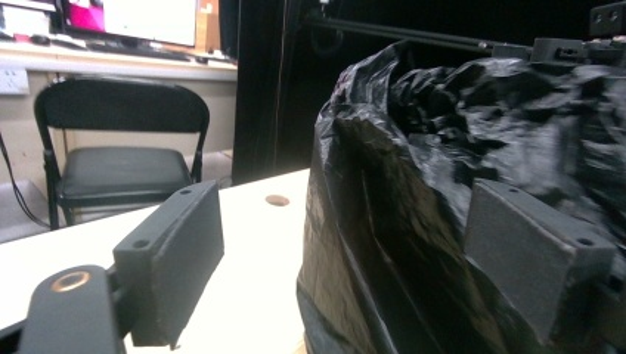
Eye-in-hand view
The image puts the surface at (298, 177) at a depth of 754 millimetres.
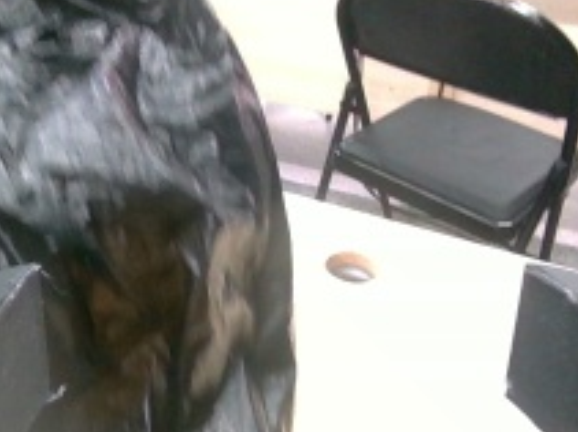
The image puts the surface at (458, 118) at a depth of 1383 millimetres.
